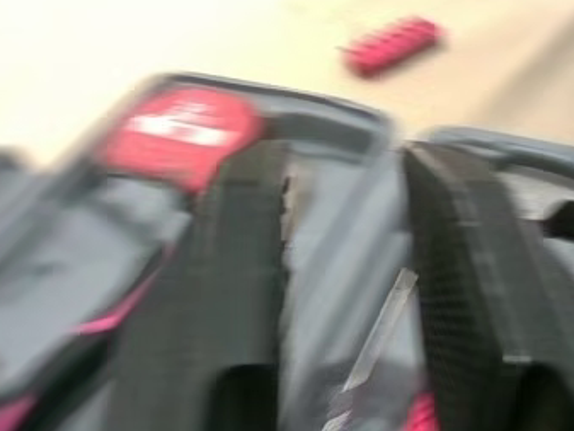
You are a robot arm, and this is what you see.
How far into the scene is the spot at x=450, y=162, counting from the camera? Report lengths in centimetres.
8.3 cm
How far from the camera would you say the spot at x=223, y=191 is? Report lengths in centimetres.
7.5 cm
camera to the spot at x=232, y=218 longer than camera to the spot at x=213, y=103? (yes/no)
No
